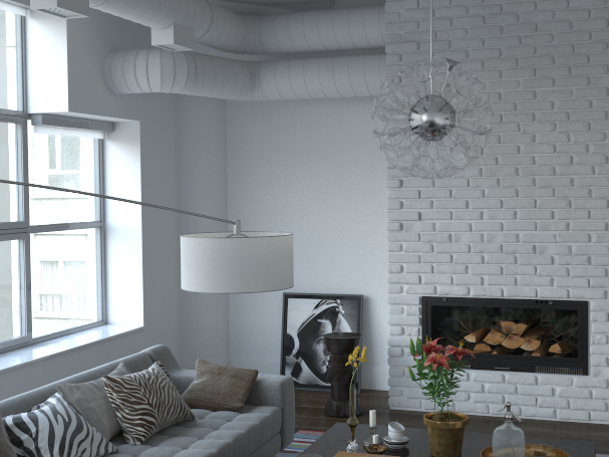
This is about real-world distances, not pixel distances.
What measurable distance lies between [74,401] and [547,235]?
3.40 metres

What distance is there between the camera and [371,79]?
6.60 meters

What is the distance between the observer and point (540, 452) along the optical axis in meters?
3.83

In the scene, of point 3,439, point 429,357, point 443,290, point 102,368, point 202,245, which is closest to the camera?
point 202,245

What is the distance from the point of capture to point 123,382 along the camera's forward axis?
175 inches

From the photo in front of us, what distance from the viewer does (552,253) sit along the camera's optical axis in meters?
6.12

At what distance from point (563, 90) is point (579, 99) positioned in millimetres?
125

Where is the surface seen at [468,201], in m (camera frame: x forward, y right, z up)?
(6.30, 1.16, 0.19)

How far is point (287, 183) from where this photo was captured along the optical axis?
7372 mm

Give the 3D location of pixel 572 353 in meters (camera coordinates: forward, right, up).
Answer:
(6.12, 1.85, -0.86)

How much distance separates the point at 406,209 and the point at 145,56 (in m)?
2.15

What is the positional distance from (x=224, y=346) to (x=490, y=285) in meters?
2.44

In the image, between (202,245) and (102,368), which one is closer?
(202,245)

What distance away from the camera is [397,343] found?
6.51 meters

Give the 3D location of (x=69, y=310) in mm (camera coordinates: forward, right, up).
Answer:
(39746, -10417, -3649)

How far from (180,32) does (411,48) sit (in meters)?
1.66

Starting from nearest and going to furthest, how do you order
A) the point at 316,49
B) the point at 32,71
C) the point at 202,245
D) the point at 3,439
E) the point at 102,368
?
the point at 202,245 < the point at 3,439 < the point at 102,368 < the point at 32,71 < the point at 316,49

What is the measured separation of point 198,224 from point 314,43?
1.78 meters

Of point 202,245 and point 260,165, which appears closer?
point 202,245

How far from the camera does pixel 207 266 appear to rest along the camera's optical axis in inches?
127

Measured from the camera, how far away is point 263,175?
24.4 ft

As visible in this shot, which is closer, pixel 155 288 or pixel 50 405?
pixel 50 405

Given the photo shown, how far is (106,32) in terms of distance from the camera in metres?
6.35
